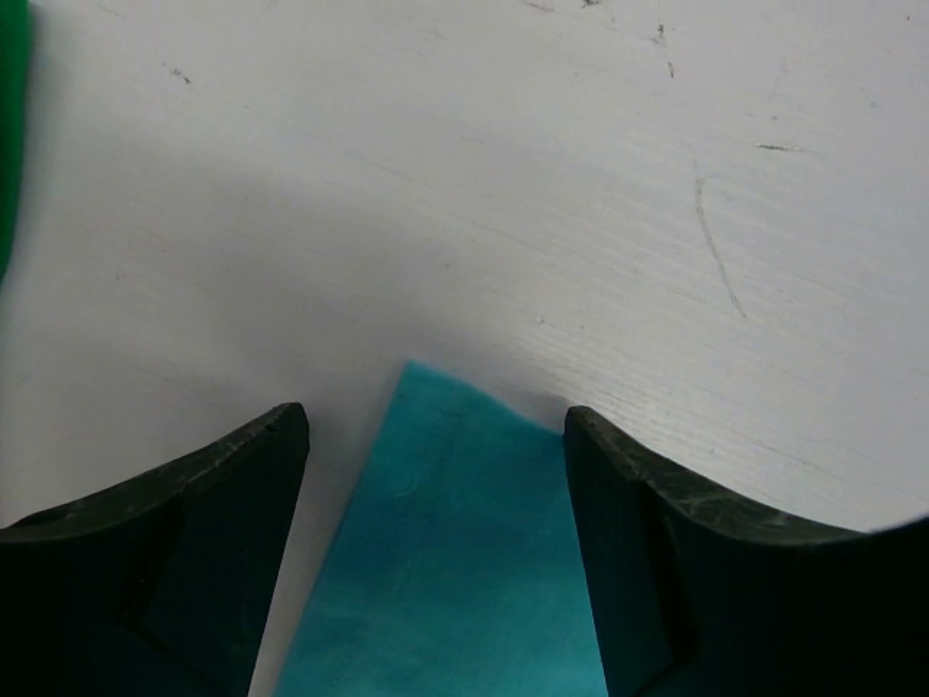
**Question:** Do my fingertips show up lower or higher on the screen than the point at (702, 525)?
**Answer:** Higher.

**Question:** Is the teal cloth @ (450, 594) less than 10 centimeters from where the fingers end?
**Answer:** Yes.

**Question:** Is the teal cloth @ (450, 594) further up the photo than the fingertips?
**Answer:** No.

